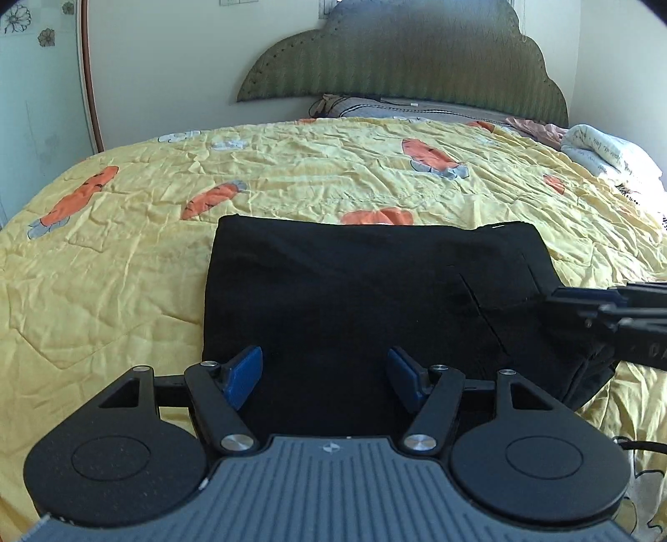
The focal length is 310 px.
Query: Which is at a greater distance from the camera, the yellow quilt located at (292, 167) or the black pants located at (367, 292)?
Result: The yellow quilt.
Query: Which one is deeper in the image, the green headboard located at (409, 54) or the spot at pixel (469, 178)?
Result: The green headboard located at (409, 54).
Query: Quick check: how far is the green headboard located at (409, 54) from the yellow quilt located at (292, 167)?
Result: ~128.7 centimetres.
Query: Compute the depth of the spot at pixel (389, 37) in camera coordinates.
Result: ~111.0 centimetres.
